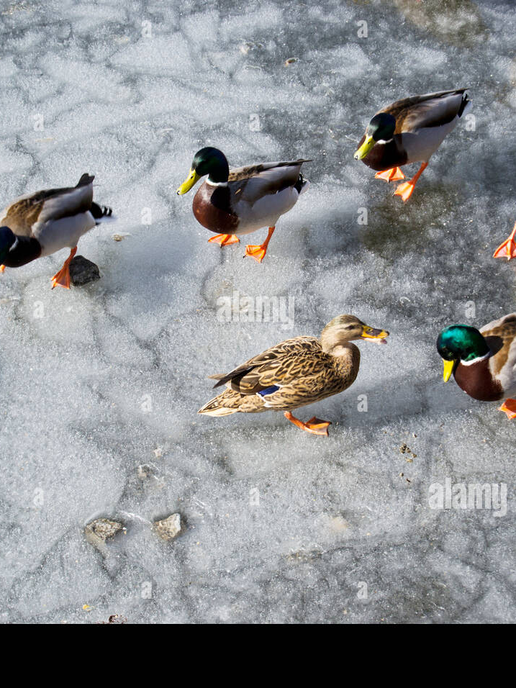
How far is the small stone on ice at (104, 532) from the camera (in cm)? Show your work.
Edge pixels: (91, 543), (120, 521)
Real size ≈ 17.0 cm
Size in pixels = √((120 - 91)² + (543 - 521)²) = 36 px
Focal length ≈ 760 px
Depth = focal length × real size / size in pixels = 760 × 17.0 / 36 = 358.9 cm
